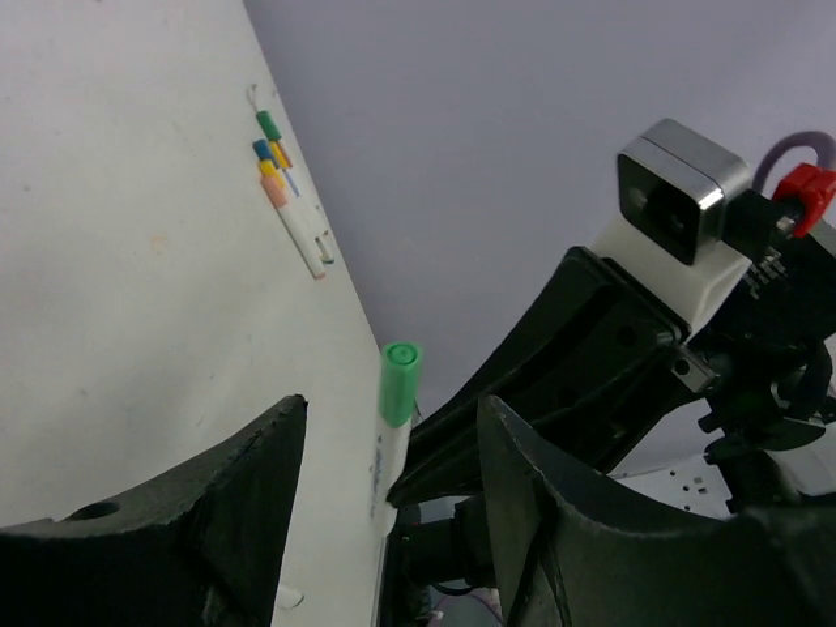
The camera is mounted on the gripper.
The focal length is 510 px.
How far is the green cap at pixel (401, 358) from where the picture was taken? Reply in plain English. 16.4 cm from the camera.
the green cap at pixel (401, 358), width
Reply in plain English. Around 1.2 cm, I'd say.
